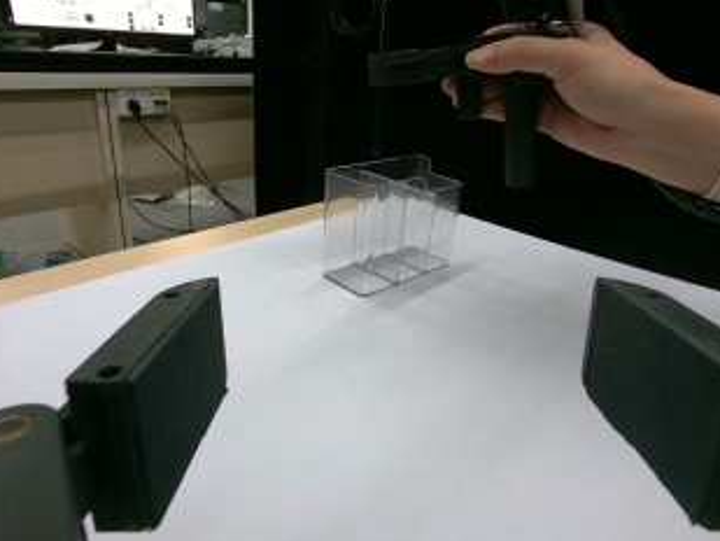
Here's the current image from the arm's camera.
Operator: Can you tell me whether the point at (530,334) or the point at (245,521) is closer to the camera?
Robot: The point at (245,521)
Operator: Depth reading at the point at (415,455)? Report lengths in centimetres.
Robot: 27.9 cm
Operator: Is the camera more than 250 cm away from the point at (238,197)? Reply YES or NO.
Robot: NO
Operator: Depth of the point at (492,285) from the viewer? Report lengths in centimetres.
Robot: 48.8 cm
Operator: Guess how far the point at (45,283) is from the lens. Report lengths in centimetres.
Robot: 47.0 cm
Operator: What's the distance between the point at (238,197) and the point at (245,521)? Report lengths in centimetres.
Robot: 178.8 cm
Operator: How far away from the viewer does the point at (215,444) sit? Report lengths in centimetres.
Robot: 27.7 cm
